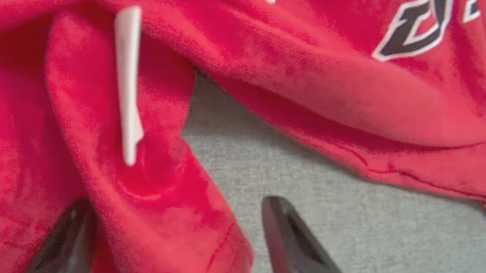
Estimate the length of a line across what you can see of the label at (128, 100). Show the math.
Actual span ~ 3.5 cm
Endpoints: (127, 8), (130, 166)
Span in the image = sqrt((130 - 127)**2 + (166 - 8)**2) = 158 px
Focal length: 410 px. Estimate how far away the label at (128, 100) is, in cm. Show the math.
Depth = focal length * actual span / span in the image = 410 * 3.5 / 158 = 9.1 cm
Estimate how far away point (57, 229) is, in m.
0.089
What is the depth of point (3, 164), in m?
0.096
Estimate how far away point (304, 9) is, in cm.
14.2
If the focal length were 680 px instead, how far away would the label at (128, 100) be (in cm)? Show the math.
Depth = focal length * actual span / span in the image = 680 * 3.5 / 158 = 15.1 cm
